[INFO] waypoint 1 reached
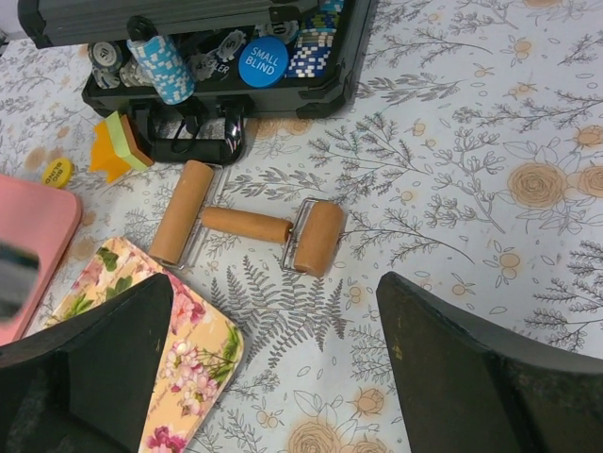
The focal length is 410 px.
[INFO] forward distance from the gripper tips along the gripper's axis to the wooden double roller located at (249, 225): 158 mm
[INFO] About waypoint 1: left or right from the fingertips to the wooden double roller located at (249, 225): Left
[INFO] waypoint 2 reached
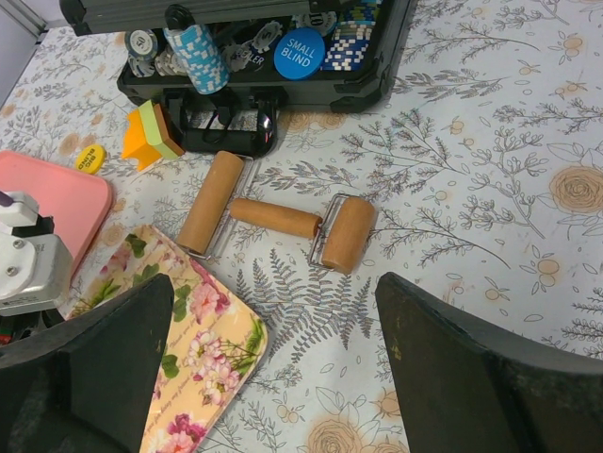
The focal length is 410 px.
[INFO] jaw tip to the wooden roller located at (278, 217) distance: 218 mm
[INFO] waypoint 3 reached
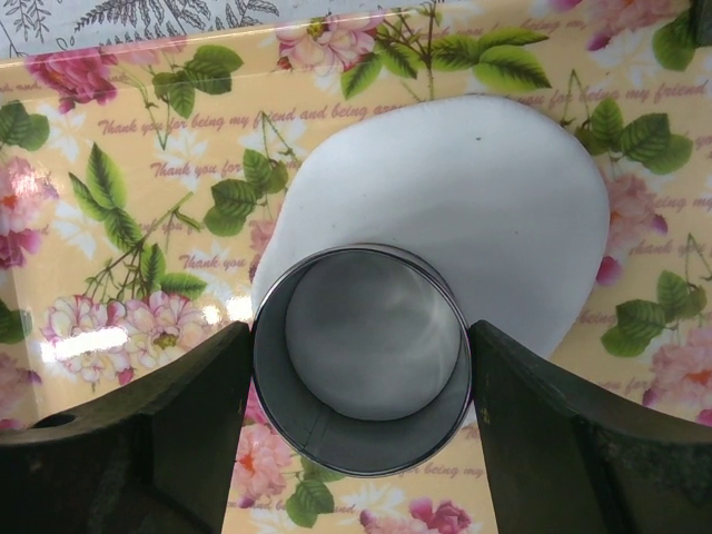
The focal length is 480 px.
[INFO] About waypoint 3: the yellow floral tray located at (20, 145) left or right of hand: Left
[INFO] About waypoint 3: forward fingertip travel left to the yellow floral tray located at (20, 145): 76 mm
